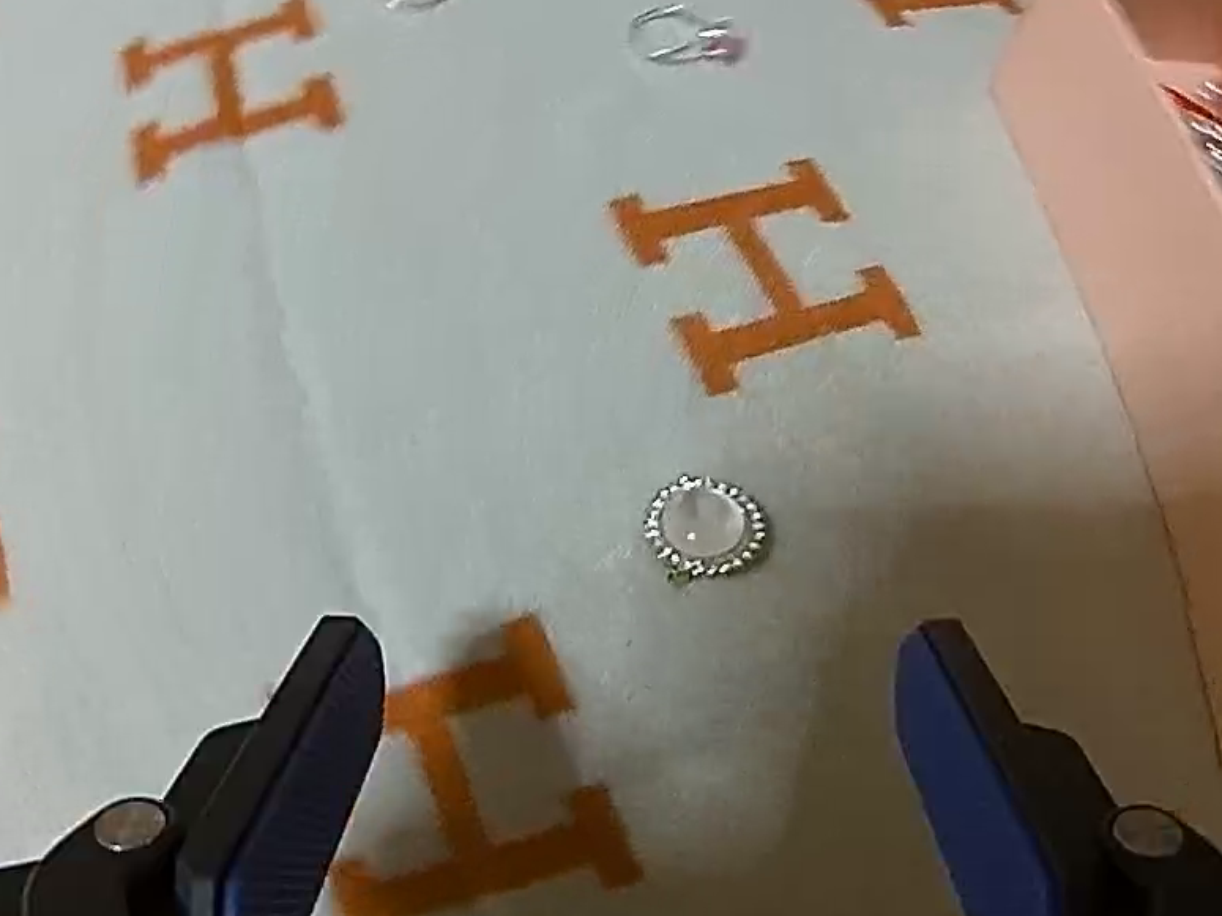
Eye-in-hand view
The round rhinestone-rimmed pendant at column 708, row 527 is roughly 2.2 cm across.
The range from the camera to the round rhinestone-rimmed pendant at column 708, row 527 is 16.4 cm.
